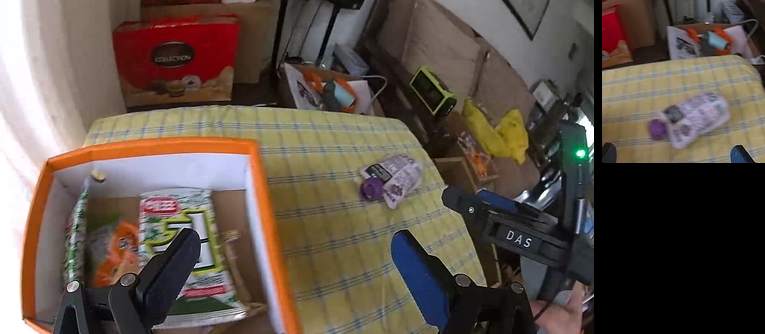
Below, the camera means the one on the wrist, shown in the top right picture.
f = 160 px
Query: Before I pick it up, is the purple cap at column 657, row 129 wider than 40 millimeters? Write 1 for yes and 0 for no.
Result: 0
